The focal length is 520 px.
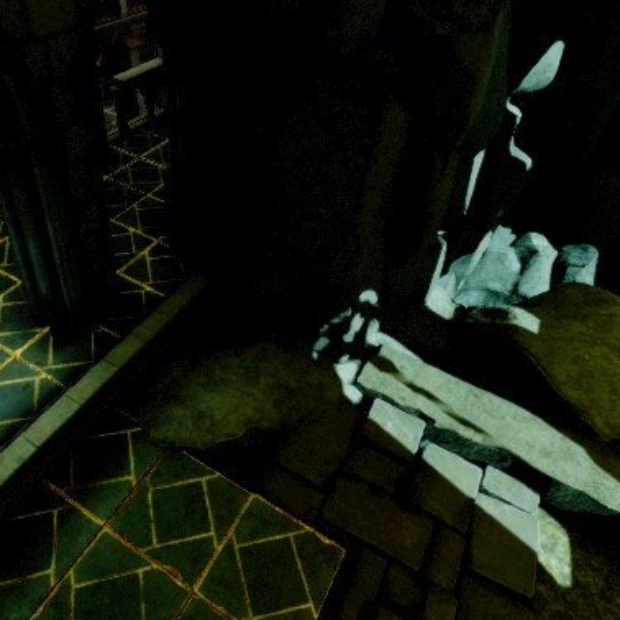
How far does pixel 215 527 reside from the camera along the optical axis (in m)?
5.87

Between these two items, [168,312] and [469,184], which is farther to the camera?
[469,184]

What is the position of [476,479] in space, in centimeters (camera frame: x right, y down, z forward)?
(194, 196, 672)

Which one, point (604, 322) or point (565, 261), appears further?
point (565, 261)

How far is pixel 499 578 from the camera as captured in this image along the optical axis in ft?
19.8

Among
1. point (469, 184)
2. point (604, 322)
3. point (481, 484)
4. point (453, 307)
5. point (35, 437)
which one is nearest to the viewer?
point (35, 437)

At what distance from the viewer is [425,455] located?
6.83 m

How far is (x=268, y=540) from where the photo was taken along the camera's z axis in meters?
5.85

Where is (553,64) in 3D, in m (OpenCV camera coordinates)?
(6.89, -7.01, 14.81)

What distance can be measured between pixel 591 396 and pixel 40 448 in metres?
6.91

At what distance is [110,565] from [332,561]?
2.24 meters

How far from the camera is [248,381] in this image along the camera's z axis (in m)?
7.09

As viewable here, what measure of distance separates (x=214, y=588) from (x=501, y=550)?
10.1ft

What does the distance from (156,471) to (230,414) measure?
109cm

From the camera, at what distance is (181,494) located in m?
6.04

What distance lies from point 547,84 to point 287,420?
13733 millimetres

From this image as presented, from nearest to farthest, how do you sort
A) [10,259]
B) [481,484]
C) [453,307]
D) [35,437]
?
[35,437] → [481,484] → [10,259] → [453,307]

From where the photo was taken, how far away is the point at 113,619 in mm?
5152

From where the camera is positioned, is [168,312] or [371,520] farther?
[168,312]

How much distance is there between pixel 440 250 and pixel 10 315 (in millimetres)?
6470

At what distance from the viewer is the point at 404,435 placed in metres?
7.00

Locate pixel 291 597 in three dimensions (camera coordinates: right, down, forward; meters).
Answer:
(-0.21, 2.77, 5.52)

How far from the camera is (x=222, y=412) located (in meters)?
6.72
